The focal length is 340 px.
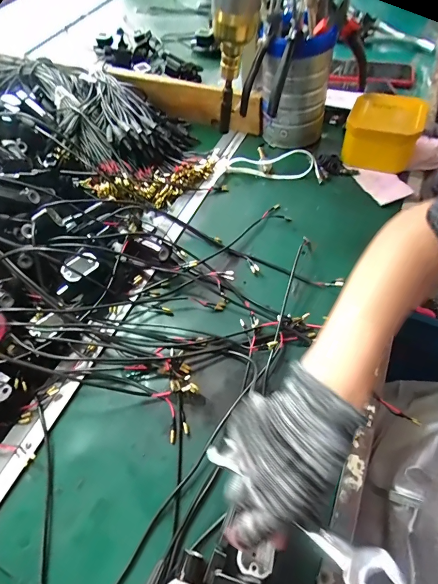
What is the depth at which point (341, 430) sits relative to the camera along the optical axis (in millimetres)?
221

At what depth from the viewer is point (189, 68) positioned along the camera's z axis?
0.704 meters

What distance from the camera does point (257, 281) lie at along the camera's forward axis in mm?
419

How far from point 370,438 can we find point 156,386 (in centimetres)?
21.8

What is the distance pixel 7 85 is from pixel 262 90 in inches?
16.70

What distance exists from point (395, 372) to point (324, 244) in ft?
1.175

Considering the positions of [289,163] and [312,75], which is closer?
[312,75]

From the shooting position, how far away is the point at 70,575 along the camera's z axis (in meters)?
0.275

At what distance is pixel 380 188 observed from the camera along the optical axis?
49.0 cm

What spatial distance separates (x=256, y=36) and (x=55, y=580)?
25.79 inches

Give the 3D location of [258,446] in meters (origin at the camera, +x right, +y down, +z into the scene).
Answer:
(0.025, 0.101, 0.220)

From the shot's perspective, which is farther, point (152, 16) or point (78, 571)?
point (152, 16)

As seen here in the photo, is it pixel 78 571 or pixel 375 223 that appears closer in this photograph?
pixel 78 571

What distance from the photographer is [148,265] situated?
405 mm

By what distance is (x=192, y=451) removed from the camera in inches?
12.50

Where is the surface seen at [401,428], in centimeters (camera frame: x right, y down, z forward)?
(20.4, 15.3, 37.7)

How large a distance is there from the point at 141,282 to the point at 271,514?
0.295m

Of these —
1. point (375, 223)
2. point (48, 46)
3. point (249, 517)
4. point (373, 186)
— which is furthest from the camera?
point (48, 46)

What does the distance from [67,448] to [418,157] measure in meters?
0.591

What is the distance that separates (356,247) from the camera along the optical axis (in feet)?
1.403

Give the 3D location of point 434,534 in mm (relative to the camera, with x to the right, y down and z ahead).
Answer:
(164, 184, 256)

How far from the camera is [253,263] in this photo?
42.6cm

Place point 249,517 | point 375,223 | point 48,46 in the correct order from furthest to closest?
point 48,46, point 375,223, point 249,517
